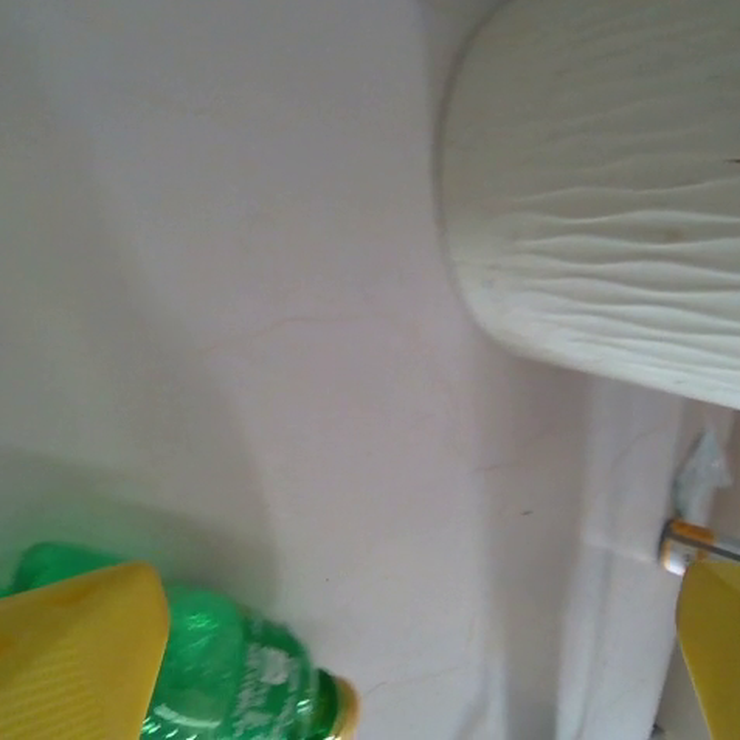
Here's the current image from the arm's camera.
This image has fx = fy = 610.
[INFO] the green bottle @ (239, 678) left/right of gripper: Left.
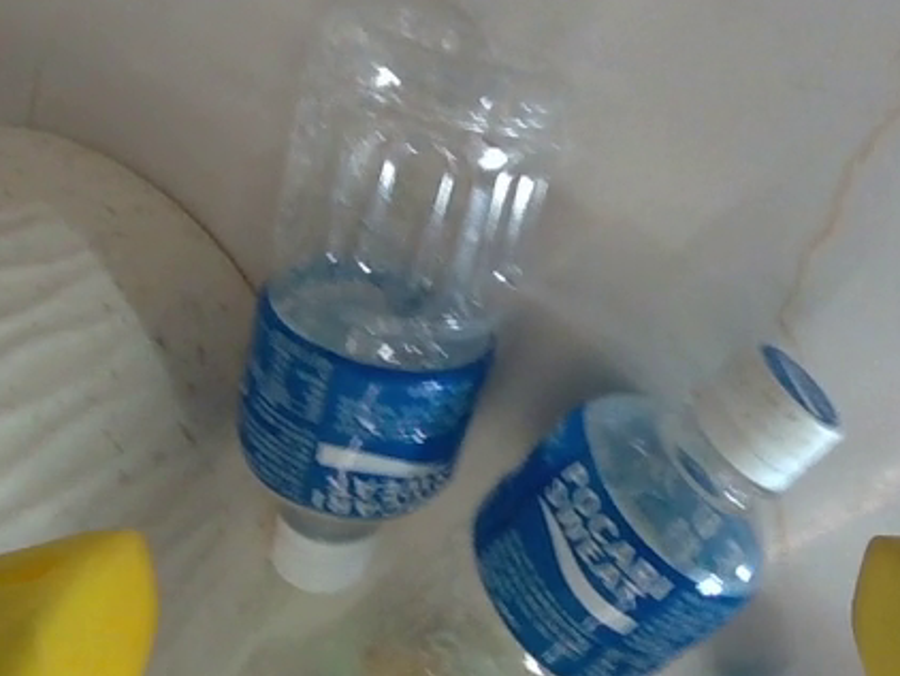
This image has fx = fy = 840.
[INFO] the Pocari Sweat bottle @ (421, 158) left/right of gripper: Left.
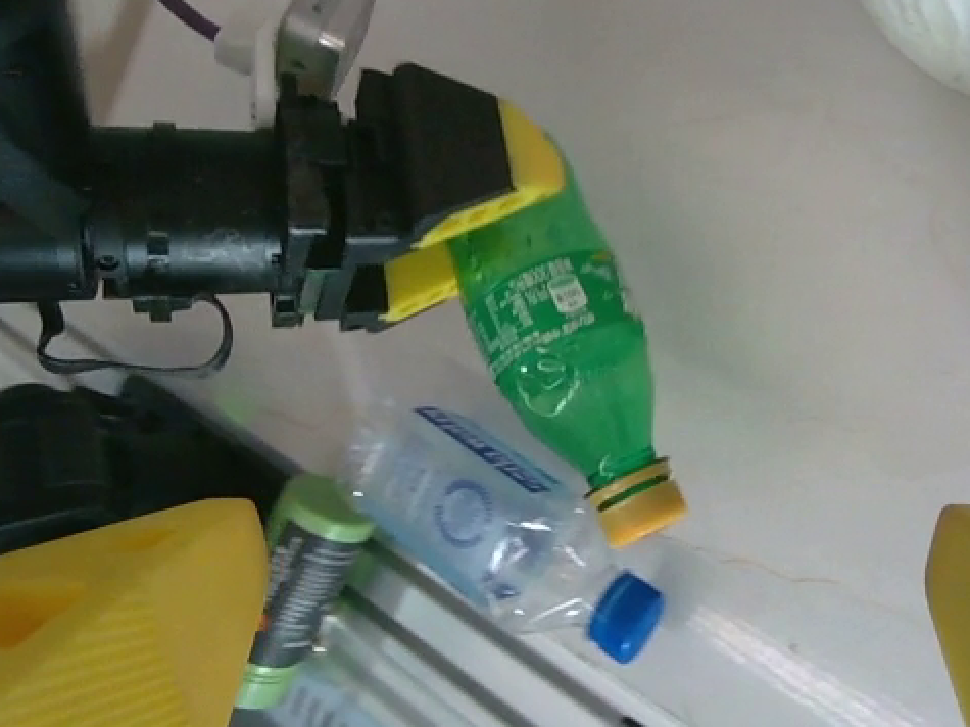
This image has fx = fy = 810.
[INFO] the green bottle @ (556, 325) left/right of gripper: Left.
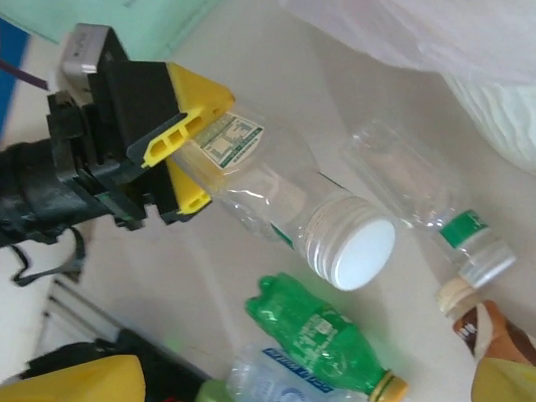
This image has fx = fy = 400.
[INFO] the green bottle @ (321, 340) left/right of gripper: Right.
